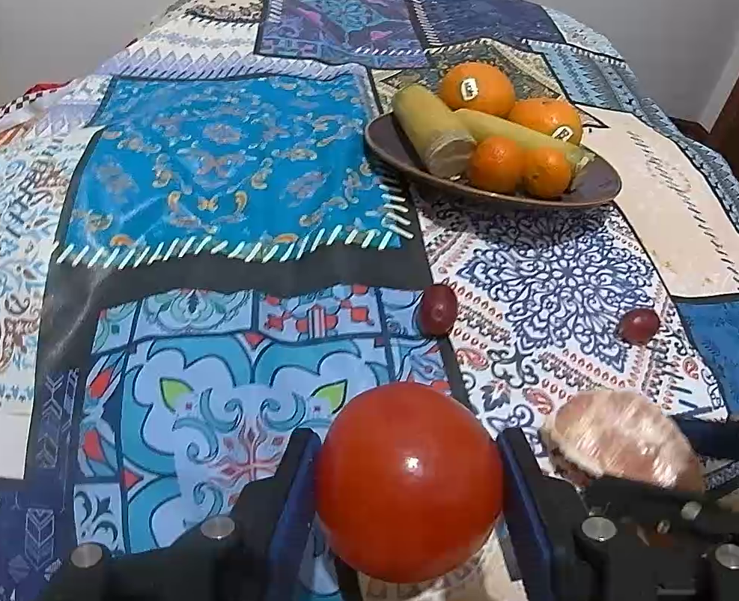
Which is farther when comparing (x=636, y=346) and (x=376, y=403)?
(x=636, y=346)

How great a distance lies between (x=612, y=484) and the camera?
0.151m

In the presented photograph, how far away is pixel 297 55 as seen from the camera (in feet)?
1.433

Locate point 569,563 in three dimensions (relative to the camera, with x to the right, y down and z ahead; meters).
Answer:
(0.034, 0.045, 0.064)

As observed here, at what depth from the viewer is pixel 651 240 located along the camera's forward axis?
30.2 centimetres

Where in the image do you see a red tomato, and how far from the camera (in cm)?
(408,482), 9.1 cm

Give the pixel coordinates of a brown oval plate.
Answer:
(597, 188)

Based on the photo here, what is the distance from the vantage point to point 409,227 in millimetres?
274

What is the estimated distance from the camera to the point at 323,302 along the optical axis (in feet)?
0.764

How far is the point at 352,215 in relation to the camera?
0.274 m

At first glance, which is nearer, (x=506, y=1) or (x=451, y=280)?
(x=451, y=280)

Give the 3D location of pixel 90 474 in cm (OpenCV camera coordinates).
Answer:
(-12.9, 7.6, 17.1)

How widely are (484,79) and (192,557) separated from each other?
37.8 cm

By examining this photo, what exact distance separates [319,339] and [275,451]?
0.205 feet

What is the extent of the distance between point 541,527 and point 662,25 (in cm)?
204.4

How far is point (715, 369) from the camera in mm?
231

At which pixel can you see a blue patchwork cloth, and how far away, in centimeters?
(229,191), 27.8 centimeters

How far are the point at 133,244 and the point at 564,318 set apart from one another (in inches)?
9.95

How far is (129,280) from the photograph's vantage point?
0.232 metres
